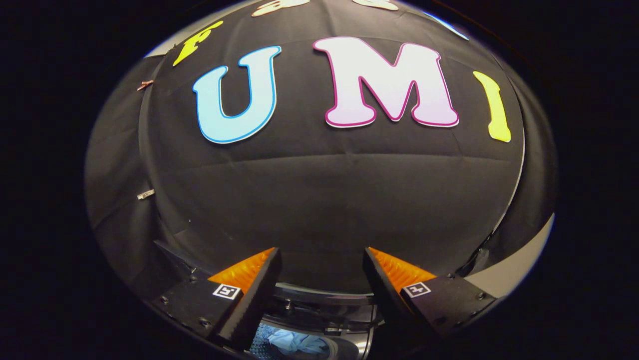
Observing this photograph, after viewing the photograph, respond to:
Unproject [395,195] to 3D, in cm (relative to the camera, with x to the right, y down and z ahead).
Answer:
(18.9, 2.6, 40.7)

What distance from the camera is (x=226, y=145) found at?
0.410 meters

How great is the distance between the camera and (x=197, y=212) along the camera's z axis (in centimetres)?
54.0

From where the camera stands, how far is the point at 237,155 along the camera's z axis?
419 millimetres

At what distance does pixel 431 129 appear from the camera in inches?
12.84

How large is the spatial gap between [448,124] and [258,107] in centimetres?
50.6

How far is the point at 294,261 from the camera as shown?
55.7cm

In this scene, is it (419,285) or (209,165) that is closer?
(419,285)

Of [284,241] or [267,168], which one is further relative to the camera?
[284,241]

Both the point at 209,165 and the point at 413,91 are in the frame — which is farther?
the point at 209,165

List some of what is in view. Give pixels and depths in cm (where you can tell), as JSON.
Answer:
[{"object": "black cloth wall", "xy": [319, 199], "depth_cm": 44.0}, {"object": "washing machine", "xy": [324, 302]}]

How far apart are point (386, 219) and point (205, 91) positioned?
2.439ft

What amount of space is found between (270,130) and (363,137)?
0.764 ft

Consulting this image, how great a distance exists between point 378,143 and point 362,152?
0.046 metres

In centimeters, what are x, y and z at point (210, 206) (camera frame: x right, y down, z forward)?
(-43.5, 8.8, 51.3)

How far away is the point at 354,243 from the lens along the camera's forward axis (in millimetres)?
484

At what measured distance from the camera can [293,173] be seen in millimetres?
421

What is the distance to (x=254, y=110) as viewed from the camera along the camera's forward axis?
361 millimetres
